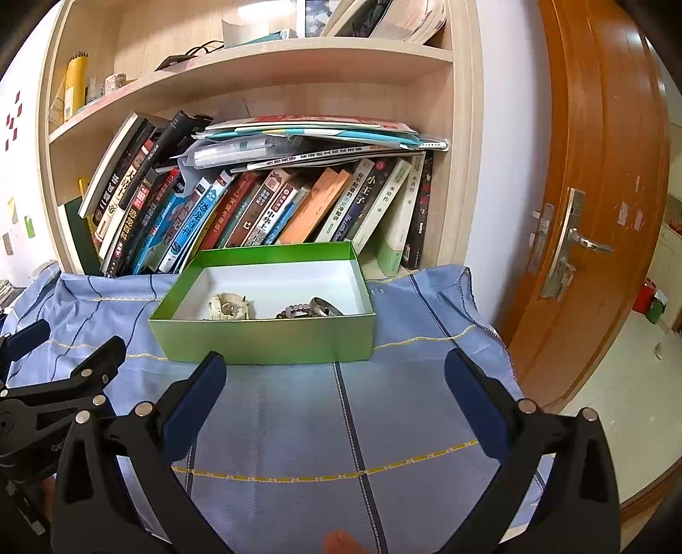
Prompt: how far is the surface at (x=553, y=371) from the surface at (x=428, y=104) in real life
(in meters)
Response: 0.710 m

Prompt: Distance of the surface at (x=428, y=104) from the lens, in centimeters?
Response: 36.8 cm

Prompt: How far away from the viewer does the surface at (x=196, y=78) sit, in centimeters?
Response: 29.8 cm

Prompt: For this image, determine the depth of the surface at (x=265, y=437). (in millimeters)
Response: 221 mm

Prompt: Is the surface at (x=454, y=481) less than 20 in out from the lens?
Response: yes

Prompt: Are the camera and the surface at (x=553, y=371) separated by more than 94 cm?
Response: no

